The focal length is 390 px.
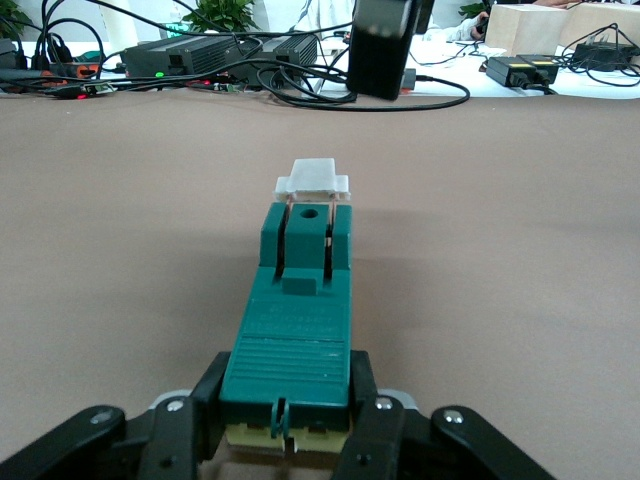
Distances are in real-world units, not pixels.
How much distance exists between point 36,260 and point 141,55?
21.23 inches

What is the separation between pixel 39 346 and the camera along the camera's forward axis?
0.606 feet

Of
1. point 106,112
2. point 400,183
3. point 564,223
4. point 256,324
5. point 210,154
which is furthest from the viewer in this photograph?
point 106,112

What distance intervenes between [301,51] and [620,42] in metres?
0.604

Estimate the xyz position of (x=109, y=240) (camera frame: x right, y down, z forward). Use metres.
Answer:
(-0.144, -0.003, 0.260)

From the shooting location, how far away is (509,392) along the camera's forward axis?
0.160 meters

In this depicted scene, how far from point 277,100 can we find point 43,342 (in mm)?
450

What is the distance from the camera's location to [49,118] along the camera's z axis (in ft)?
1.637

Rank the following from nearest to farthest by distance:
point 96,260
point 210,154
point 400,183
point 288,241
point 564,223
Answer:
1. point 288,241
2. point 96,260
3. point 564,223
4. point 400,183
5. point 210,154

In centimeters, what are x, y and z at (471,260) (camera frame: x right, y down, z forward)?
(9.1, 1.0, 23.6)

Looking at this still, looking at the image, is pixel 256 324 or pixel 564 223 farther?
pixel 564 223

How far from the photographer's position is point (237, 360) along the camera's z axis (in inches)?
5.43

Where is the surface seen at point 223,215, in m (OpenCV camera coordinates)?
(-0.073, -0.021, 0.284)

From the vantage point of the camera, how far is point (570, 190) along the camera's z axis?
1.013ft

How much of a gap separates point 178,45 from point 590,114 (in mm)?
641

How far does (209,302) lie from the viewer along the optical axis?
0.683ft

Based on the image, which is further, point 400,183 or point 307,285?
point 400,183

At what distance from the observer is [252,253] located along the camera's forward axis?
24.5 centimetres

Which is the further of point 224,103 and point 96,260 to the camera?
point 224,103

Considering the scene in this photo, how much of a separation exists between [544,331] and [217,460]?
6.22 inches

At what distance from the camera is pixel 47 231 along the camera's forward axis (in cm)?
27.1

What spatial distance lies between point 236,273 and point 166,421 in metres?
0.126

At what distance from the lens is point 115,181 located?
0.337 m
